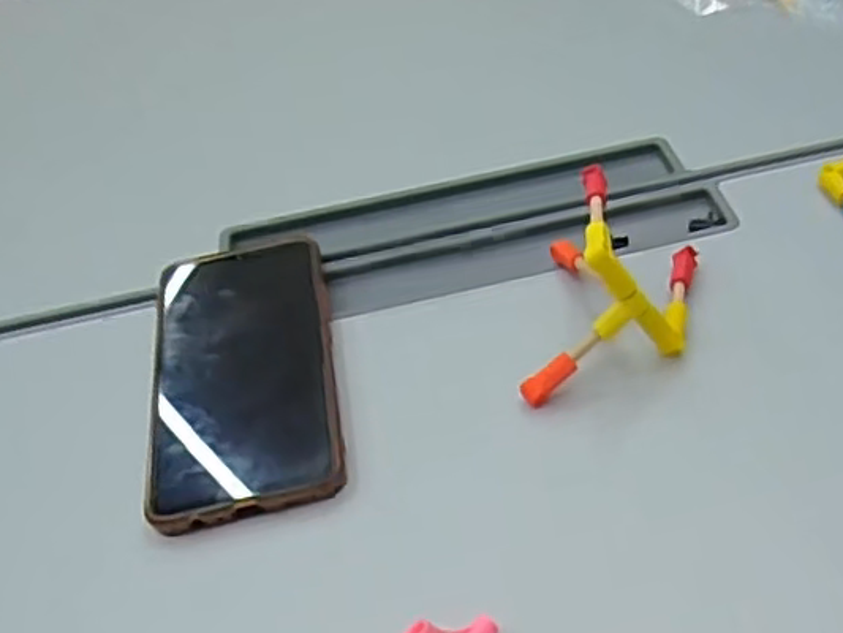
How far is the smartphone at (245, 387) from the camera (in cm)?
39.7
